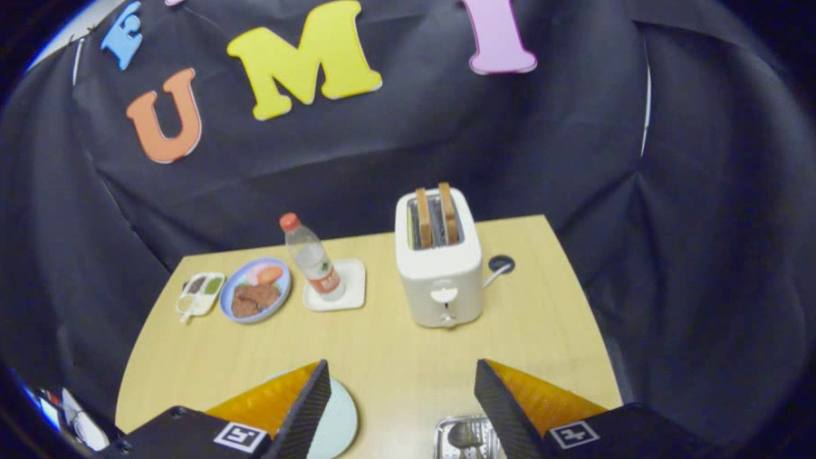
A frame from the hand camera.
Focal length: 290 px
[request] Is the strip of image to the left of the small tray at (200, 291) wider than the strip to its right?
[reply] no
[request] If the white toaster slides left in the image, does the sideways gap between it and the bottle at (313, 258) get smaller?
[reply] yes
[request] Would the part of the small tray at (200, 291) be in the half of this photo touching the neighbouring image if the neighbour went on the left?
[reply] yes
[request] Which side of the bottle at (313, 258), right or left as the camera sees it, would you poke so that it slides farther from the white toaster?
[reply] right
